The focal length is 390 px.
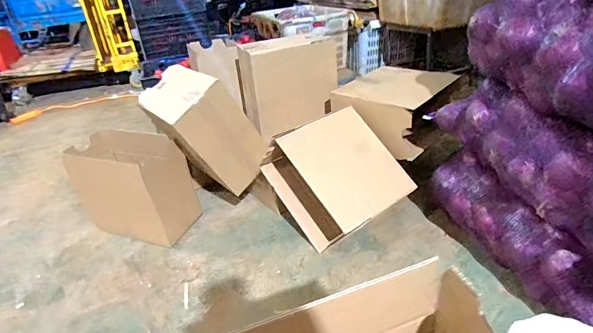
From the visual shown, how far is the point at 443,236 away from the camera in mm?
1156

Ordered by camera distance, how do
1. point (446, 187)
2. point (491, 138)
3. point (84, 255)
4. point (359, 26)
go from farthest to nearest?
point (359, 26) → point (84, 255) → point (446, 187) → point (491, 138)

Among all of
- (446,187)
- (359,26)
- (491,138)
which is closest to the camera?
(491,138)

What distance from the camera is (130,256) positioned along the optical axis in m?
1.218

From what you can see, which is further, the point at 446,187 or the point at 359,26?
the point at 359,26

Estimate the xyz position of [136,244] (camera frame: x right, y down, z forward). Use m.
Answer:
(-0.527, 0.256, 1.269)

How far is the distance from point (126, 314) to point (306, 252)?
1.703ft

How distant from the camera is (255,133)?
1.213m

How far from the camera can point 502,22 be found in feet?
2.923

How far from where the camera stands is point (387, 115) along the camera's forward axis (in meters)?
1.205

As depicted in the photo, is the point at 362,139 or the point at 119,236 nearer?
the point at 362,139

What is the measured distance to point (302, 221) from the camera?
1.176 meters

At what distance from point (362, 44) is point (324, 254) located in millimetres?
1561

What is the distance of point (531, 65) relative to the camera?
82.7 centimetres

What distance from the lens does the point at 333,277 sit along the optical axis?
1.092 m

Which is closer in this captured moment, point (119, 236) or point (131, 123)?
point (119, 236)

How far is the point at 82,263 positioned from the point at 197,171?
482 millimetres

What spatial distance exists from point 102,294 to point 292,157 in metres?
0.665

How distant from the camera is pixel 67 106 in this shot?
7.727 feet

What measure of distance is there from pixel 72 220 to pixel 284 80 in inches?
36.50

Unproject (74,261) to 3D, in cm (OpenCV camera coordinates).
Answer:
(-71.5, 30.6, 123.6)

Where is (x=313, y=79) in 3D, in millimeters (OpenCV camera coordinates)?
(59, -301, 1336)

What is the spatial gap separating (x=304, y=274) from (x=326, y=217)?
0.191m
